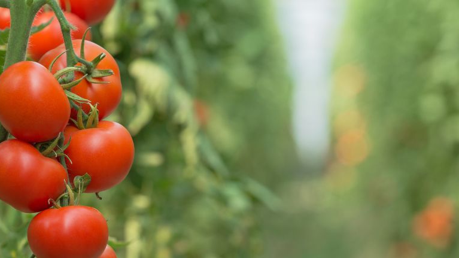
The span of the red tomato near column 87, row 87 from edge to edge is 6.8cm.
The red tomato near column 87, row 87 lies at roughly 77.6cm from the camera.
